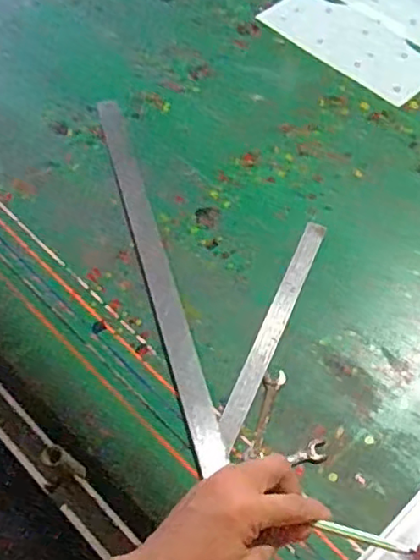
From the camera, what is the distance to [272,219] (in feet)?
2.57

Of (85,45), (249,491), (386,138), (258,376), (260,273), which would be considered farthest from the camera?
(85,45)

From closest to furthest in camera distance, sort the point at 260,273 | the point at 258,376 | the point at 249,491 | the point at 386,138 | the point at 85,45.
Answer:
the point at 249,491 < the point at 258,376 < the point at 260,273 < the point at 386,138 < the point at 85,45

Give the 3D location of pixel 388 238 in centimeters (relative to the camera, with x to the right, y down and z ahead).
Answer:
(22.4, -4.9, 75.0)

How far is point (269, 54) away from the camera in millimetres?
948

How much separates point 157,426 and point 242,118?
46.0cm

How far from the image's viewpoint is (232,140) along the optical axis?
865 mm

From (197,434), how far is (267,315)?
6.51 inches

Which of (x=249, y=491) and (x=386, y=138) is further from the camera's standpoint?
(x=386, y=138)

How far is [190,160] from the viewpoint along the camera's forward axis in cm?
85.6

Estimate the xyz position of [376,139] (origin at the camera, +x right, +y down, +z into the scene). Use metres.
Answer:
(0.229, -0.185, 0.837)

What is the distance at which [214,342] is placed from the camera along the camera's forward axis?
697 millimetres

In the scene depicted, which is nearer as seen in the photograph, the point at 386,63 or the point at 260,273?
the point at 260,273

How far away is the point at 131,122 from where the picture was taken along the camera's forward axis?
91.4cm

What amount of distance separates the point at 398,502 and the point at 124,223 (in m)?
0.47

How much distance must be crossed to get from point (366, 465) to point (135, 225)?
1.357 ft

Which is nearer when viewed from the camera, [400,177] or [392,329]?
[392,329]

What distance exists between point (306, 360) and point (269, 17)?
58.1 cm

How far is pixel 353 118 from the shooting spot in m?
0.86

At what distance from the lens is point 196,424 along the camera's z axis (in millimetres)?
639

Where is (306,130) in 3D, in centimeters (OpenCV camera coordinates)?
(13.7, -19.8, 85.8)

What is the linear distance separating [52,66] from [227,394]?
581 mm

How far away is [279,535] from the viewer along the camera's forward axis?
1.263 ft
